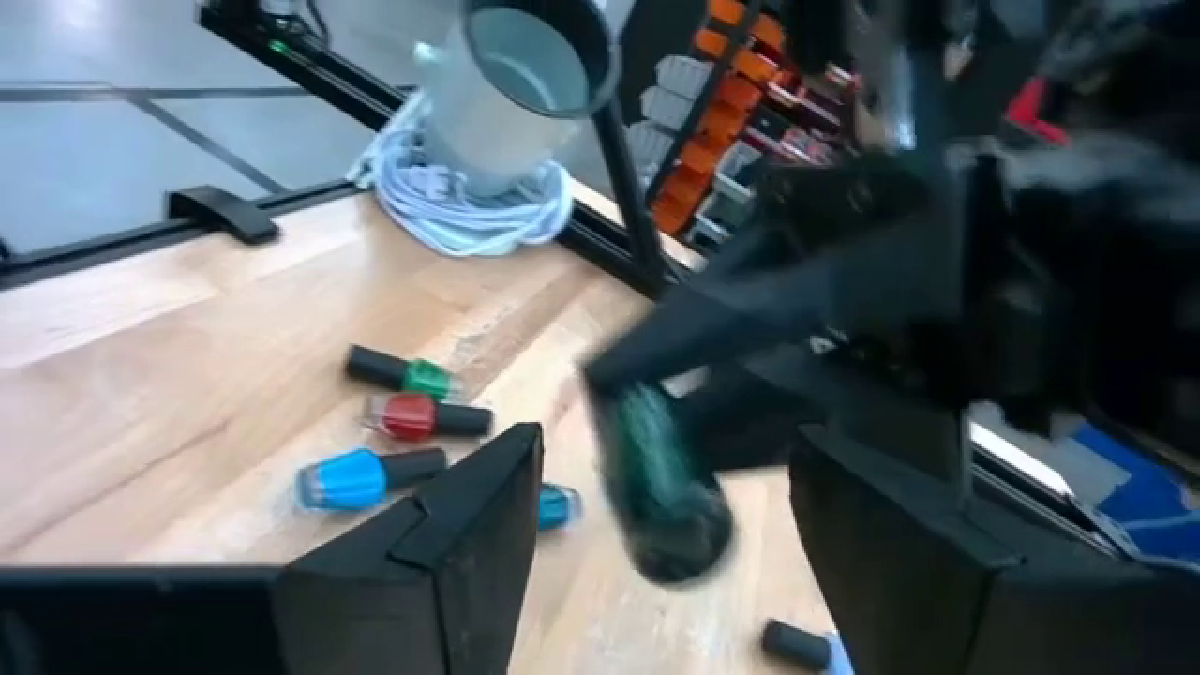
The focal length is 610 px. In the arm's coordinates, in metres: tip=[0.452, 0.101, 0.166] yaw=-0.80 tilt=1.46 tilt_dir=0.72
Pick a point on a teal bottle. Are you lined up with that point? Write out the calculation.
Teal bottle: at (657, 477)
Going straight down, the gripper lands at: (662, 444)
Offset right in the picture ≈ -0.003 m
Offset up in the picture ≈ -0.013 m
Picture right, in the arm's axes = (cos(yaw), sin(yaw)) = (cos(-0.80), sin(-0.80)) = (0.697, -0.717)
Picture up, in the arm's axes = (-sin(yaw), cos(yaw)) = (0.717, 0.697)
Move = offset right × picture right + offset up × picture up = -0.003 × (0.697, -0.717) + (-0.013) × (0.717, 0.697) = (-0.011, -0.007) m
Goal = tip + move = (0.452, 0.101) + (-0.011, -0.007) = (0.441, 0.094) m
Distance to move = √((-0.011)² + (-0.007)²) = 0.013 m
Lined up (within 0.02 m)? 0.013 < 0.02, so yes
